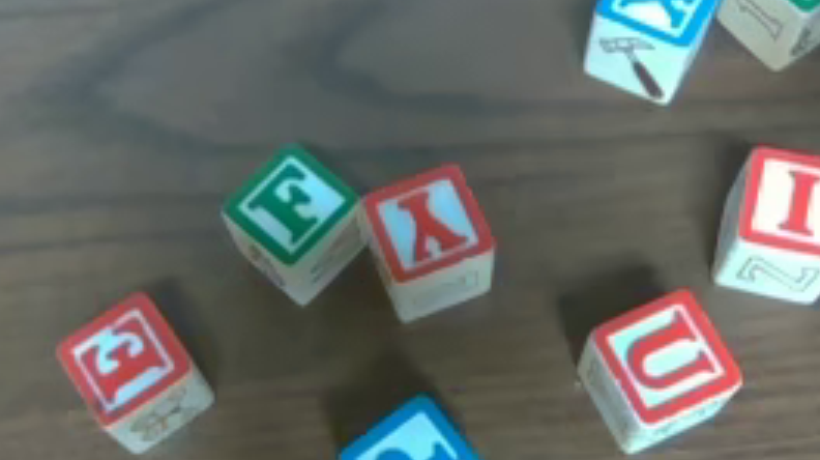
Operator: is the red-lettered block at x=125, y=362 thinner than 4 cm across
(yes/no)
Robot: Yes.
Operator: what is distance of the red-lettered block at x=125, y=362 to the camera
Answer in cm.
Robot: Approx. 28.1 cm.
Operator: I want to know how far the red-lettered cube at x=790, y=225 is from the red-lettered block at x=125, y=362. Answer in cm.
Robot: Approx. 18.5 cm.
